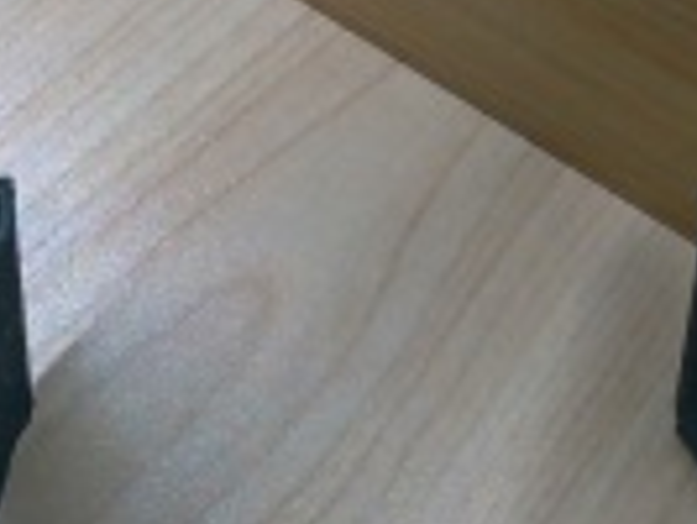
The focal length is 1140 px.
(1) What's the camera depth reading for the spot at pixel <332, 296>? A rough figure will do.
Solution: The camera depth at the spot at pixel <332, 296> is 111mm.
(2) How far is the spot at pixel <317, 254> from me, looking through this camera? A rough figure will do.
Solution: The distance between the lens and the spot at pixel <317, 254> is 113mm.
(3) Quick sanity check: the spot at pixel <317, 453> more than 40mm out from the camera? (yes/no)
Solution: yes
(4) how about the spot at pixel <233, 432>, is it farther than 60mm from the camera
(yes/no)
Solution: yes
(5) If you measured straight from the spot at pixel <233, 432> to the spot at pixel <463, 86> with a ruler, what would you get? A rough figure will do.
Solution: The direct distance between the spot at pixel <233, 432> and the spot at pixel <463, 86> works out to 44mm.
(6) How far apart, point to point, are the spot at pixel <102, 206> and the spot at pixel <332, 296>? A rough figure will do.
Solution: The estimated distance from the spot at pixel <332, 296> to the spot at pixel <102, 206> is 25mm.
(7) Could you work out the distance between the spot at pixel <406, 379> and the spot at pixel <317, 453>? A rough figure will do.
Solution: Going straight from the spot at pixel <406, 379> to the spot at pixel <317, 453> covers 11mm.
